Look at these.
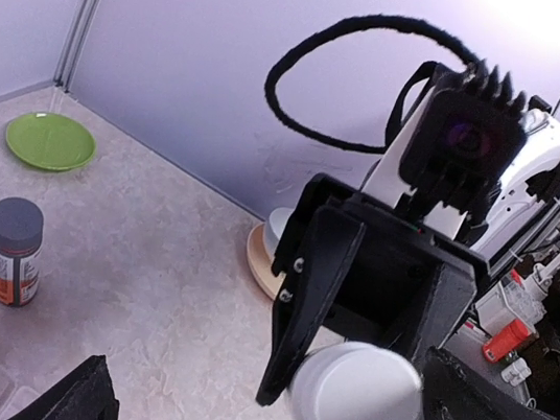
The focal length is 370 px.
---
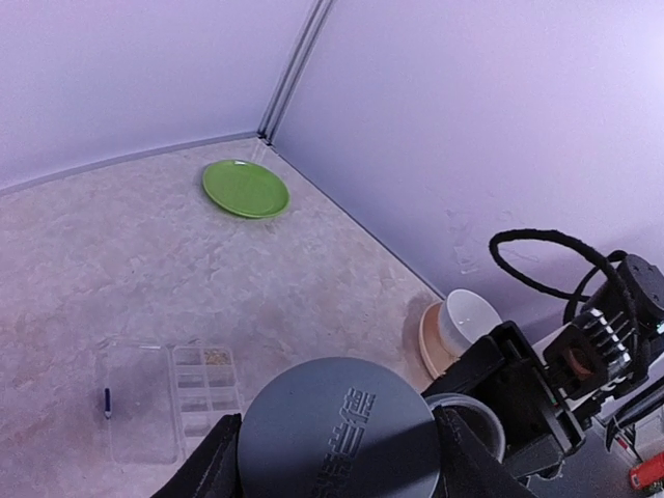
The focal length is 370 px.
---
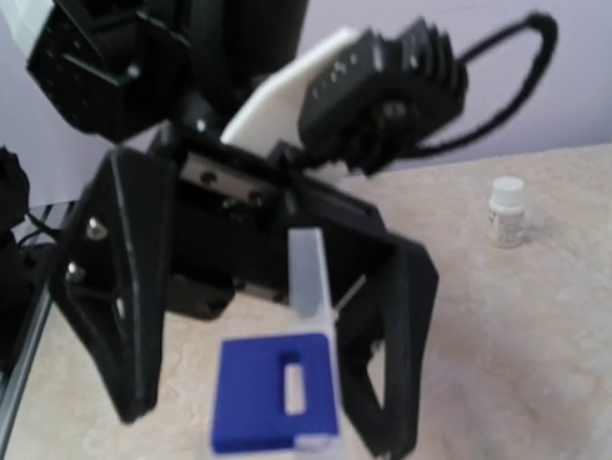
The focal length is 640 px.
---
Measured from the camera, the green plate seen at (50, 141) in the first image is 494 millimeters away.
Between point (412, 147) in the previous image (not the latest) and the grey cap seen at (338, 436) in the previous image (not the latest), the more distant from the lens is point (412, 147) in the previous image (not the latest).
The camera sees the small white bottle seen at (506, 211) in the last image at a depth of 565 millimeters.
